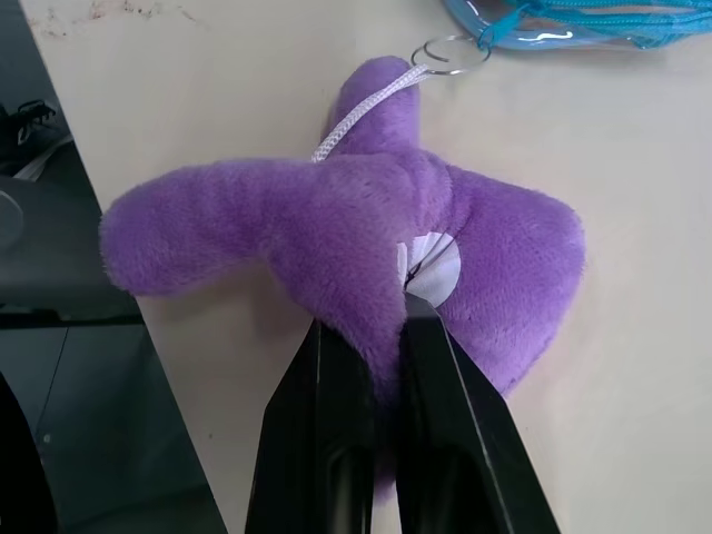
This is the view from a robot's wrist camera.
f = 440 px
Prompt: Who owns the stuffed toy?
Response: The photo doesn't show who owns it, so I can't tell.

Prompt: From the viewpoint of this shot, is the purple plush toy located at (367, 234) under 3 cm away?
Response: No

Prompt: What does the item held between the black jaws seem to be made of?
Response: Soft, fuzzy plush fabric

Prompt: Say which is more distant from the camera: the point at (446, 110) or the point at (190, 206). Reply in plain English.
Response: The point at (446, 110) is more distant.

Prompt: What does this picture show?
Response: A black gripper is pinching a purple plush toy with a white cord and metal ring on a pale tabletop, with something blue at the top edge.

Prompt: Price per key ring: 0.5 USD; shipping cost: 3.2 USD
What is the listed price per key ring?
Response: The listed price per key ring is 0.5 USD.

